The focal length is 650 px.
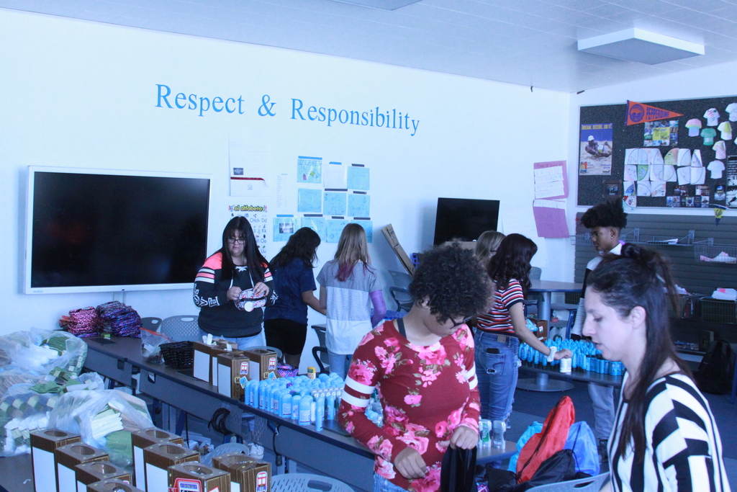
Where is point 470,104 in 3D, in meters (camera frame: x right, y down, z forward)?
(1.11, -1.54, 7.11)

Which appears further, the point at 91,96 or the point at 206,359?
the point at 91,96

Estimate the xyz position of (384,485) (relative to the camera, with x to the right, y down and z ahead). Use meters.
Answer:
(0.05, 0.77, 2.09)

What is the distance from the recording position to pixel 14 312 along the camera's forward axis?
4664 mm

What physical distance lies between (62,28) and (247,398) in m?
3.34

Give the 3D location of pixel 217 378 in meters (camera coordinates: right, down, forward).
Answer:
(-0.75, 0.66, 3.23)

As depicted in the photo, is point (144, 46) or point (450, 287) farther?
point (144, 46)

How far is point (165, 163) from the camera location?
5211mm

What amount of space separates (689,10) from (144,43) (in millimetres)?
4123

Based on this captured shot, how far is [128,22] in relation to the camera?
4918mm

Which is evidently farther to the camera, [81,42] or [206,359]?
[81,42]

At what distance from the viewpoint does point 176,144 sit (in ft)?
17.3

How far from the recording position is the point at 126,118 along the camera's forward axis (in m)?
5.04

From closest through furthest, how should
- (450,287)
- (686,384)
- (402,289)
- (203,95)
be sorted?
1. (686,384)
2. (450,287)
3. (203,95)
4. (402,289)

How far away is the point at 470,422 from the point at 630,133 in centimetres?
628

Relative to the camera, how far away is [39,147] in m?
4.70

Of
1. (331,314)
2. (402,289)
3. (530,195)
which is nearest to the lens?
(331,314)

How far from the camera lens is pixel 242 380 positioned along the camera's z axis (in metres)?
3.08

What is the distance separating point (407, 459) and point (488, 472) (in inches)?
16.8

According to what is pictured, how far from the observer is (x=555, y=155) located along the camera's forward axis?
312 inches

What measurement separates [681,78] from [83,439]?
22.4 feet

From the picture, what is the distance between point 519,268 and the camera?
12.0 ft

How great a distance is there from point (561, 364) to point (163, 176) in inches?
126
